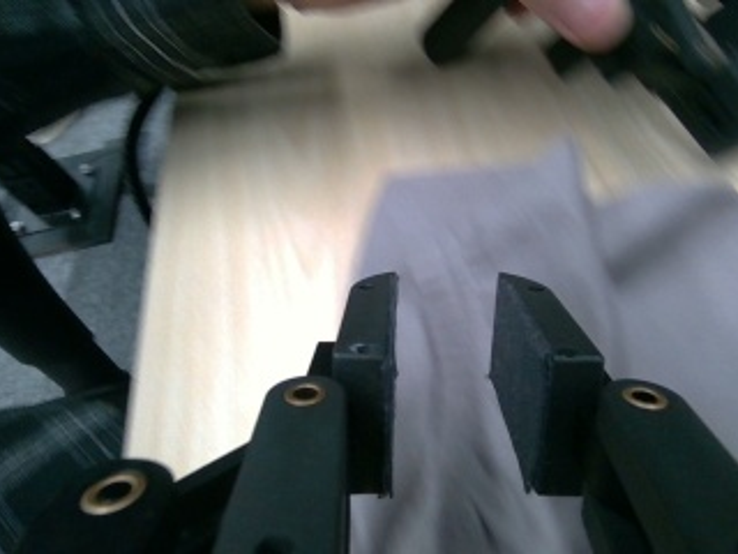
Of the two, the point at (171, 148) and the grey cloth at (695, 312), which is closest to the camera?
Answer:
grey cloth at (695, 312)
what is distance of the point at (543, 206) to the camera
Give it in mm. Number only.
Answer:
194
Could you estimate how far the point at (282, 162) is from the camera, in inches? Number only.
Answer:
9.2
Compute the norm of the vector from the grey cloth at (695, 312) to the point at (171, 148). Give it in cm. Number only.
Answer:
23.8
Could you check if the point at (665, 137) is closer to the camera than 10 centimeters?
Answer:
No
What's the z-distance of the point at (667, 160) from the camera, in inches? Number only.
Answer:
7.6
